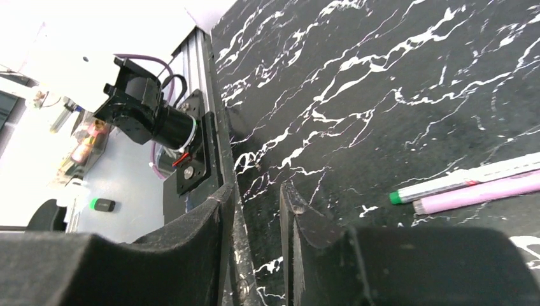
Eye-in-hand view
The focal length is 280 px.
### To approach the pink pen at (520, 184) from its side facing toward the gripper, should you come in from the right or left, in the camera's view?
Left

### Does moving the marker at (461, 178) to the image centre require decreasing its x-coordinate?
Yes

